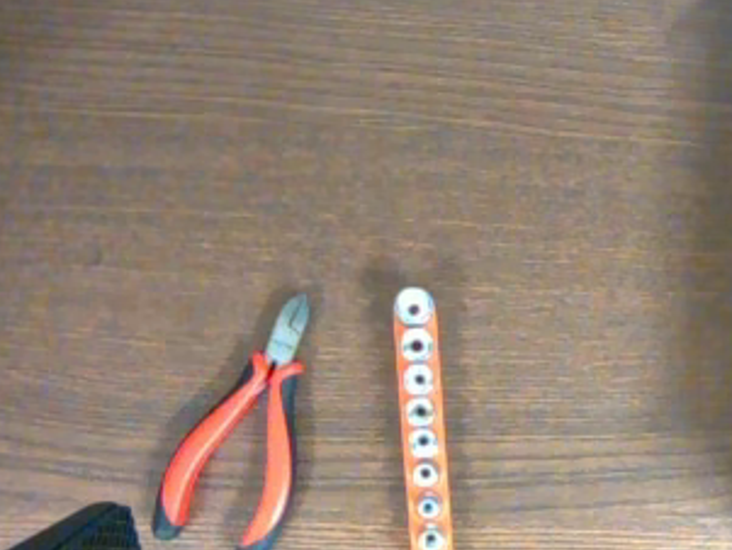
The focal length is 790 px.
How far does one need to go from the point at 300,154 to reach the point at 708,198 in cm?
19.1

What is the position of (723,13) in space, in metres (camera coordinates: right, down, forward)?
(0.176, -0.131, 0.366)

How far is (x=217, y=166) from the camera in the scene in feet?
1.232

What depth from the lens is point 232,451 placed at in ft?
1.143

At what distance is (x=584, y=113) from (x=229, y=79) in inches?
6.56

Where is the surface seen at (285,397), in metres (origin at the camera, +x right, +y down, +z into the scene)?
(-0.032, 0.051, 0.343)

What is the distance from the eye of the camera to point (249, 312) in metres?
0.360

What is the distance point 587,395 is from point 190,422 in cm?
16.9

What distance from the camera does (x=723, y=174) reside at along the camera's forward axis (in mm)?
349

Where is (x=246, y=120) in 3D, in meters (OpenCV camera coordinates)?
(-0.053, -0.071, 0.379)

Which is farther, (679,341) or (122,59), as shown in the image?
(122,59)

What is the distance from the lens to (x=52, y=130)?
38.7 cm

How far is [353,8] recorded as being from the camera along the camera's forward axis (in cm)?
38.5

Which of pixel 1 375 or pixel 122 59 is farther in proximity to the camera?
pixel 122 59

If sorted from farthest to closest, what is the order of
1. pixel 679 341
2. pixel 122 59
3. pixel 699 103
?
pixel 122 59, pixel 699 103, pixel 679 341

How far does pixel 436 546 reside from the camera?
0.319 m

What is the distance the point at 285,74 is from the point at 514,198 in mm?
122

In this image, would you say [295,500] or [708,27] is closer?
[295,500]

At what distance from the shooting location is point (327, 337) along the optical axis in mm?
354

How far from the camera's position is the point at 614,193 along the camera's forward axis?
0.353m

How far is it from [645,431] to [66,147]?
0.945 feet

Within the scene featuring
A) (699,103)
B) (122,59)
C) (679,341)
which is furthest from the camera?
(122,59)

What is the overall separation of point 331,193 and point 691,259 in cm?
16.7
